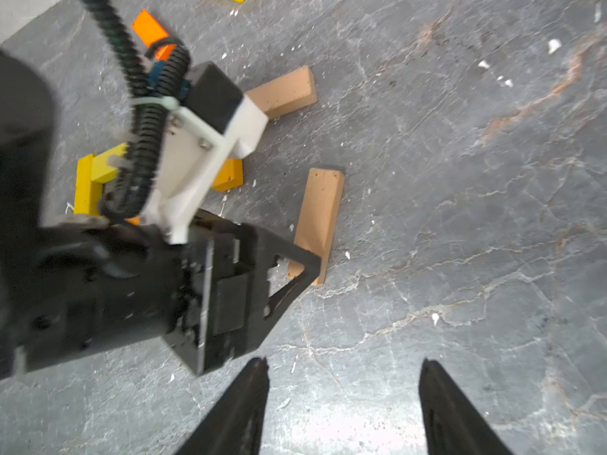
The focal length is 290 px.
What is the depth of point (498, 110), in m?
0.223
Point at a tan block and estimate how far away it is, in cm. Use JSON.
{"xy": [325, 182], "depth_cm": 24.7}
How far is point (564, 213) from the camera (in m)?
0.197
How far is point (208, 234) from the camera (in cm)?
15.5
